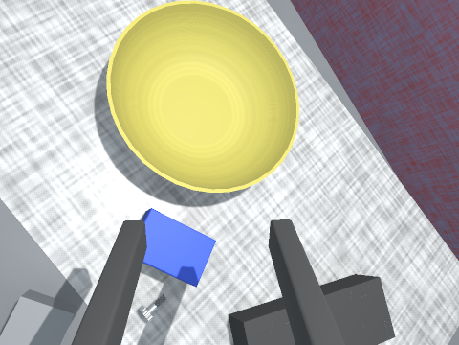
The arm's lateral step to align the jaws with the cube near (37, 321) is 11.3 cm to the left.
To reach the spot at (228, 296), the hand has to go right.
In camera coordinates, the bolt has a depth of 27.8 cm.
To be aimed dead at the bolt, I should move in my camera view down.
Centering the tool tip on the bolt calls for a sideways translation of 4.5 cm to the left.
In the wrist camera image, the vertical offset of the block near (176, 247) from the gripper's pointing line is 6.7 cm down.
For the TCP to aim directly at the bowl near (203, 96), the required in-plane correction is 0.4 cm to the left and 3.1 cm up.
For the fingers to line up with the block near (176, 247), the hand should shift 2.5 cm to the left.
